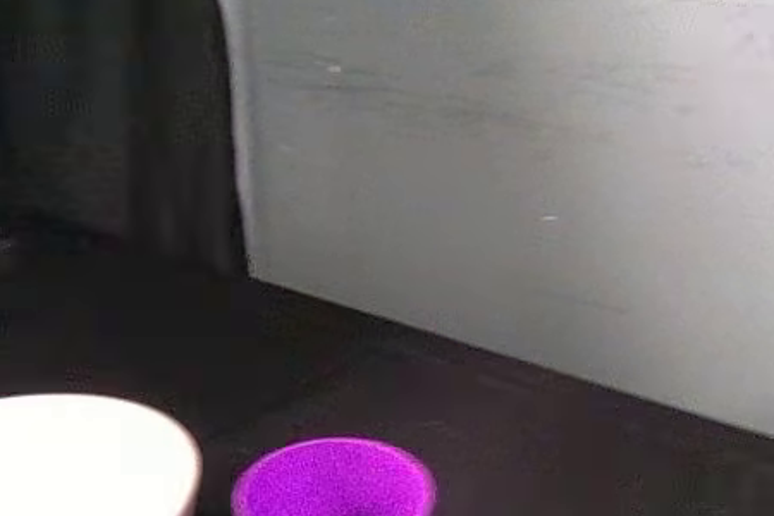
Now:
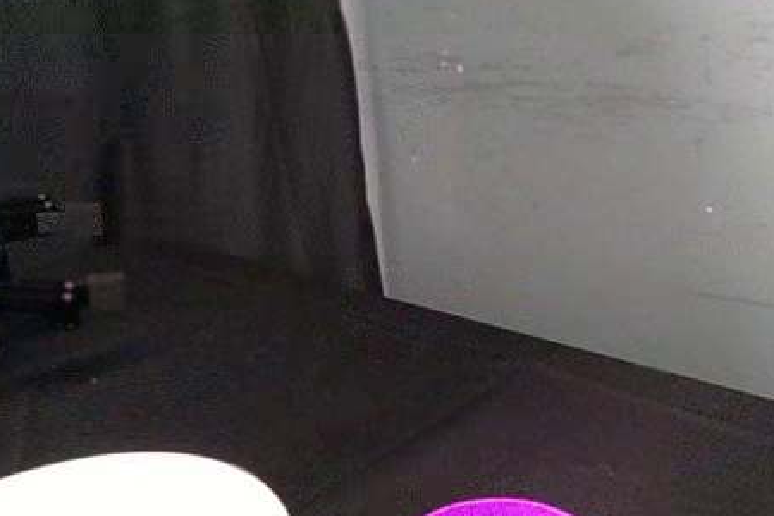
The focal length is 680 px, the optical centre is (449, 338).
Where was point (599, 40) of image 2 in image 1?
[461, 59]
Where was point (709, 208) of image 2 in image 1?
[548, 217]
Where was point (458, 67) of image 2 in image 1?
[331, 68]
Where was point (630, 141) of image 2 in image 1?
[484, 152]
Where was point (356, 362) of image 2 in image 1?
[228, 335]
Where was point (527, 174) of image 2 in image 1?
[392, 173]
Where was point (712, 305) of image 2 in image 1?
[549, 301]
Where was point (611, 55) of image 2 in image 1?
[471, 74]
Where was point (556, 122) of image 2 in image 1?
[420, 129]
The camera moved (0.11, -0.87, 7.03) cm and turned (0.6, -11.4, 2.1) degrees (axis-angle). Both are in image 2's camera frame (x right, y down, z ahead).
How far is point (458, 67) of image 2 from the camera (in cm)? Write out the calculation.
Same point in image 1: (331, 68)
Lens distortion: small
Without the rotation = (331, 68) rotated by (-0.6, 11.4, -2.1) degrees = (458, 82)
Disparity in y = 82 - 67 = 15 px
Pixels from centre = 82 - 338 = -256 px
Depth = (focal length × move down - pixels from centre × move ahead) / disparity = (680 × (-0.87) - (-256) × 7.03) / 15 = (-591.6 - (-1799.68)) / 15 = 1208.08 / 15 = 80.5 cm
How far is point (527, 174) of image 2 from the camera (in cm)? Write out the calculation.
Same point in image 1: (392, 173)
Lens distortion: small
Without the rotation = (392, 173) rotated by (-0.6, 11.4, -2.1) degrees = (522, 180)
Disparity in y = 180 - 174 = 6 px, too small to triangulate
Estimated depth ≈ 80.8 cm
